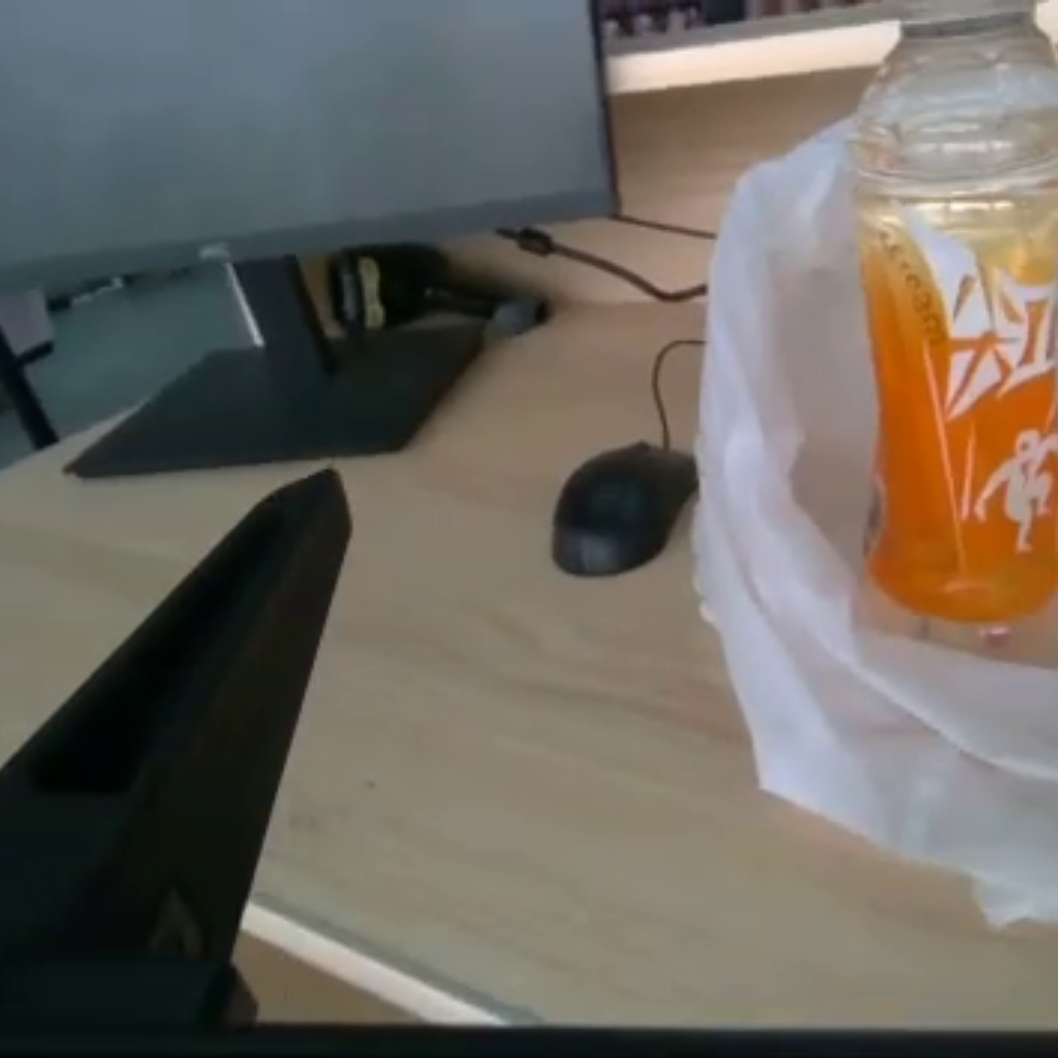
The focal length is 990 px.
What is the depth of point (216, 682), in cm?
8.5
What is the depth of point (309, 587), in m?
0.107
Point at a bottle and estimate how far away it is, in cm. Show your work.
Position in the image: (969, 124)
Edges: (868, 312), (1053, 312)
Apparent span = 1053 - 868 = 185 px
True span: about 5.2 cm
Distance from the camera = focal length * true span / apparent span = 990 * 5.2 / 185 = 27.8 cm
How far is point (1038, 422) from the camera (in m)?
0.300
